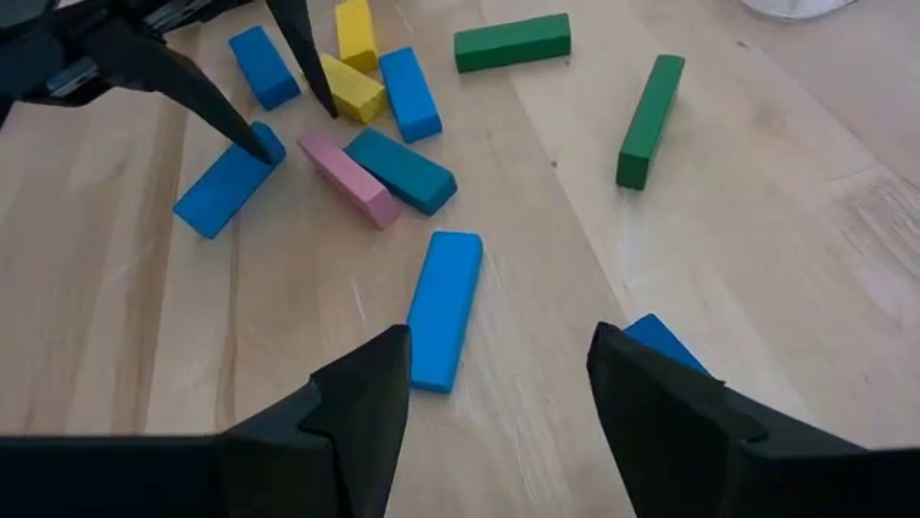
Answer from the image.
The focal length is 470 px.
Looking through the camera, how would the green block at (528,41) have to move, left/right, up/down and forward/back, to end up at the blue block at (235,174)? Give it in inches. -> Left 7.1 inches, then down 3.5 inches, then back 0.6 inches
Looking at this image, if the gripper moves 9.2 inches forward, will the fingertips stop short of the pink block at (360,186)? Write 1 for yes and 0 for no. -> 0
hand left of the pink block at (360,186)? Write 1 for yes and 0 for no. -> 0
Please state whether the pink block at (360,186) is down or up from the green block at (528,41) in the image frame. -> Down
